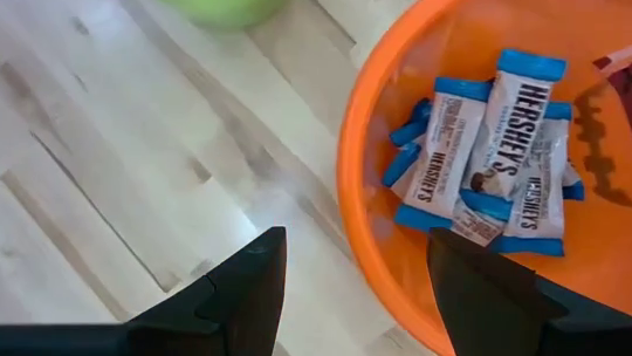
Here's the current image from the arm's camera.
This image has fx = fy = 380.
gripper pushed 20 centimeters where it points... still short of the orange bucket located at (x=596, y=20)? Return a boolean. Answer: False
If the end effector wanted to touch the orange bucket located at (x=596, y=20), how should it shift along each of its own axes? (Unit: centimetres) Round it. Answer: 11 centimeters right, then 6 centimeters up, then 8 centimeters forward
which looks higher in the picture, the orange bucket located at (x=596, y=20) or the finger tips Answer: The orange bucket located at (x=596, y=20)
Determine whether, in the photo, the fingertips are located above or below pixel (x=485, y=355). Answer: Above
